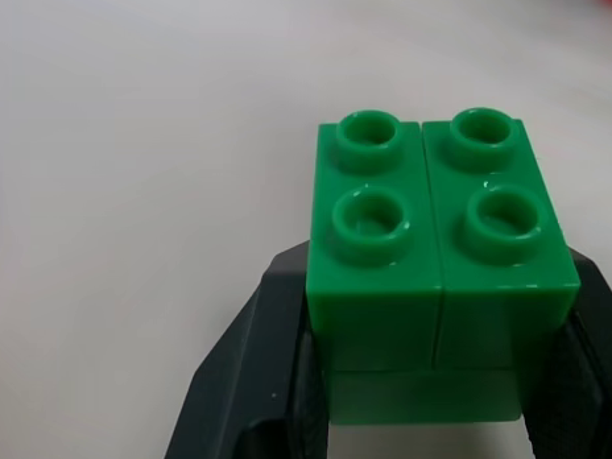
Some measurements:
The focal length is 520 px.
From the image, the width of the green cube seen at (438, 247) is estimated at 0.034 metres.
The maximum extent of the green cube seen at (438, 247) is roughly 0.050 metres.
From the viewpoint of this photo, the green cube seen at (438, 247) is 0.069 metres away.
